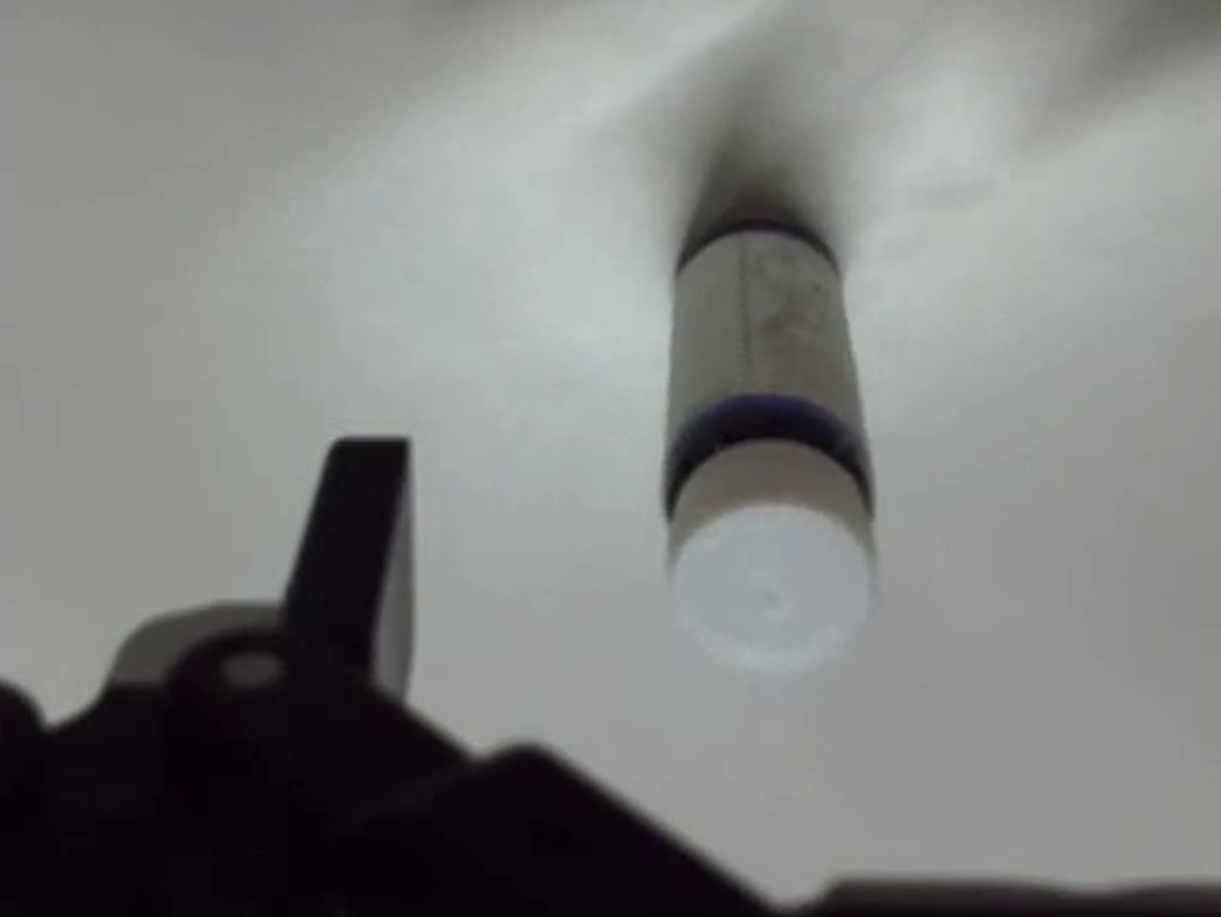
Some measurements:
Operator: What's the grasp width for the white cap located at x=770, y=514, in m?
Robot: I'd put it at 0.021 m.
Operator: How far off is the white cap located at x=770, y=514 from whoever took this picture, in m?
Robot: I'd estimate 0.177 m.
